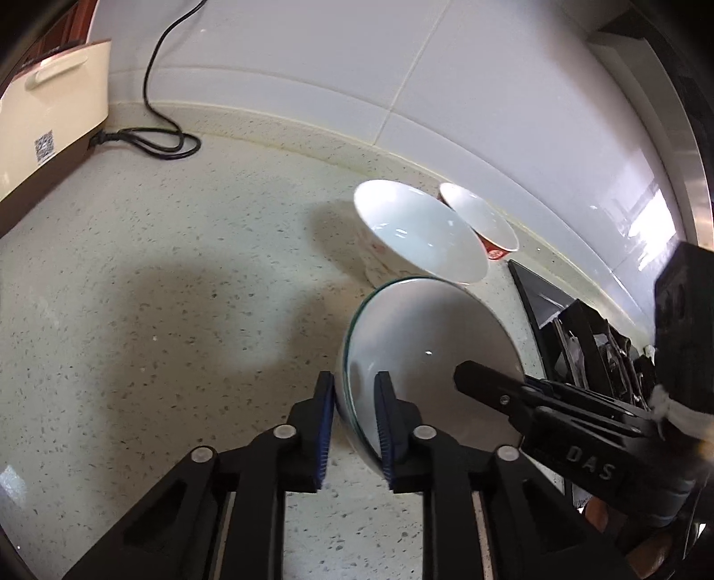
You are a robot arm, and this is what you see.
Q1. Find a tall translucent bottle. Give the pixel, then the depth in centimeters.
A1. I can't see the tall translucent bottle here.

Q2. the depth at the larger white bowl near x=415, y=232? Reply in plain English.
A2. About 22.7 centimeters from the camera.

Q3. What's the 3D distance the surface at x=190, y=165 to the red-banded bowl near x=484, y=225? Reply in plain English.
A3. approx 34.1 centimeters

